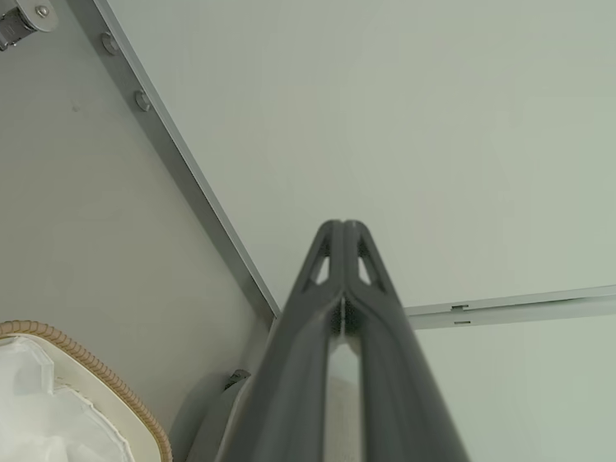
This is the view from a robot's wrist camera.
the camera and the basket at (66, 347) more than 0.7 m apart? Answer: nope
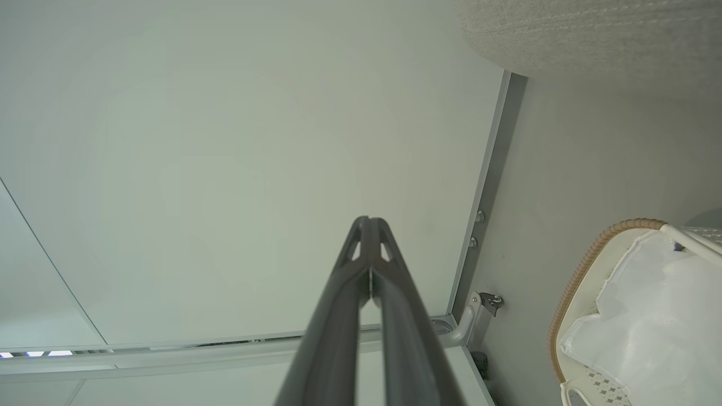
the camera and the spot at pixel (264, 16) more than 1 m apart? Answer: nope
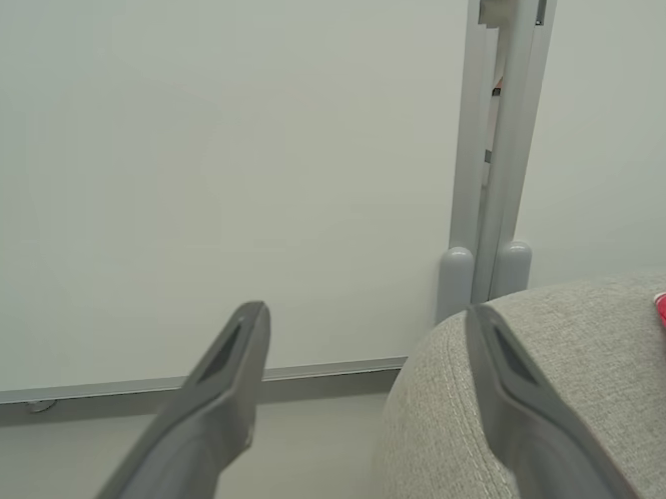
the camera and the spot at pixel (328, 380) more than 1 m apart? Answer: nope
